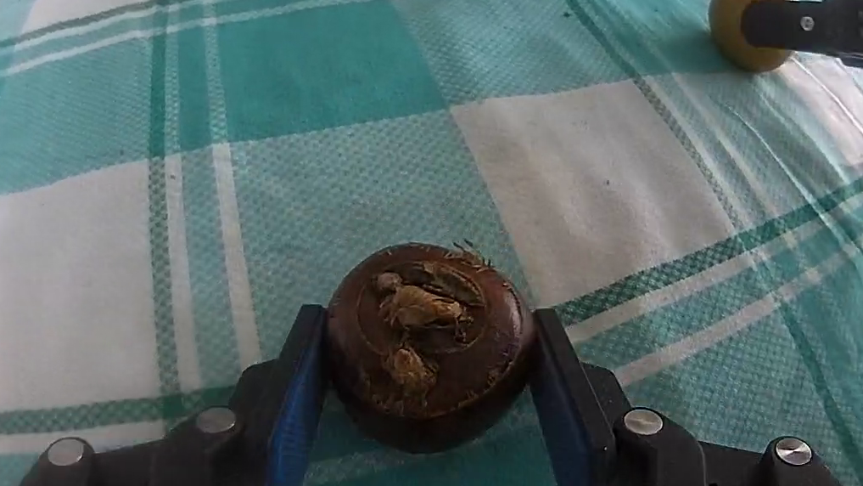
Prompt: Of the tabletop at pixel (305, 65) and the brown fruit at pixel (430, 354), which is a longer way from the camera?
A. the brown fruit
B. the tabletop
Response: B. the tabletop

